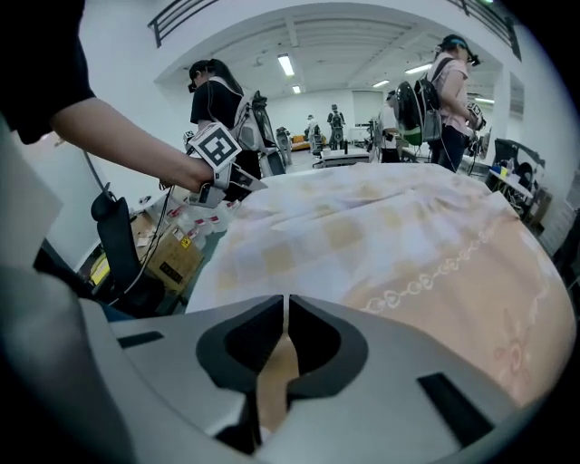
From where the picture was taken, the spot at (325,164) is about 165 cm away.
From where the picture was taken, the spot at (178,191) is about 146 cm away.
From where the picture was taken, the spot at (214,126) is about 19 cm away.
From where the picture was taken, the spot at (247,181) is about 29 cm away.
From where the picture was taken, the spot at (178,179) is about 20 cm away.
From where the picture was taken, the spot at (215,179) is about 22 cm away.
